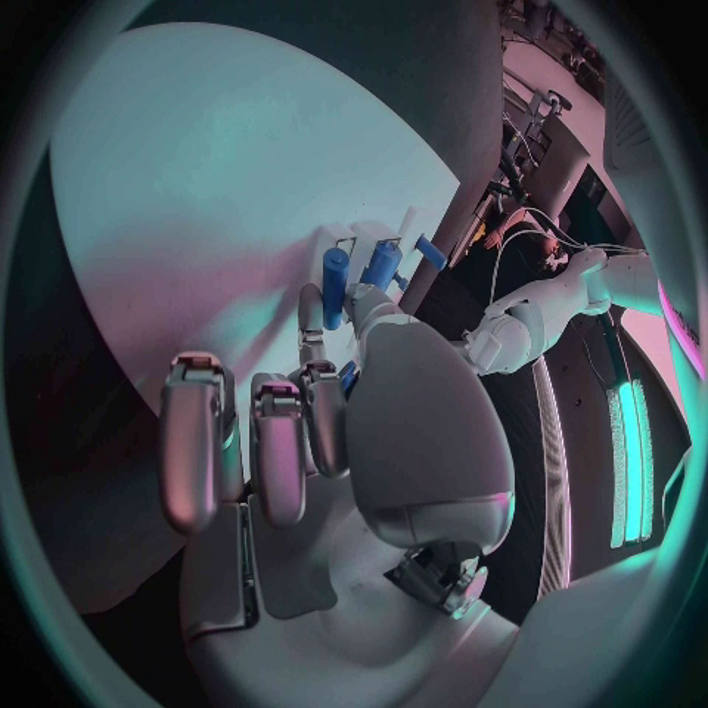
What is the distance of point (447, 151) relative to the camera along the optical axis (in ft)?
0.503

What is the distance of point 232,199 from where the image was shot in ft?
0.188

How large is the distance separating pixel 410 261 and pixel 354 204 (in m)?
0.169

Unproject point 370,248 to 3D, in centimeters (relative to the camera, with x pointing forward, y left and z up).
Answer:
(12.1, -1.4, 5.4)

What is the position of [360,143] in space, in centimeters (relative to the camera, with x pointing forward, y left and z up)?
(8.2, -0.6, 8.8)

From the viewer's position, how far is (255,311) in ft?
0.336

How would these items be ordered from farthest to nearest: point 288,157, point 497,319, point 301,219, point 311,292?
point 497,319 > point 311,292 > point 301,219 > point 288,157

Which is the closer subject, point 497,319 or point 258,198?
point 258,198

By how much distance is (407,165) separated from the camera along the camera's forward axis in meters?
0.122

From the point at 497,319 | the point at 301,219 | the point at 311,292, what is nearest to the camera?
the point at 301,219

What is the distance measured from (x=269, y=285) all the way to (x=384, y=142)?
0.316ft

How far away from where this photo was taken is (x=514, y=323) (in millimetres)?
271

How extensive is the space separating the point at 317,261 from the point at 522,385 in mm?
2941

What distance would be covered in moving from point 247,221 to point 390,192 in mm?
108

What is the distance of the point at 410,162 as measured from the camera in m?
0.122

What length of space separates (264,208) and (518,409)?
2609 mm

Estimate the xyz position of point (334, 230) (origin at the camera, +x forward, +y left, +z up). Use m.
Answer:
(0.104, 0.008, 0.055)

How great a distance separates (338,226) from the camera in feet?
0.358

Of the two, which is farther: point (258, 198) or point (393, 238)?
point (393, 238)

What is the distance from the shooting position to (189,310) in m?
0.068

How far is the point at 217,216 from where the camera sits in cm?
5.7

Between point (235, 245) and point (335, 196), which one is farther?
point (335, 196)

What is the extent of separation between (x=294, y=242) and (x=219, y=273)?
4.1 cm
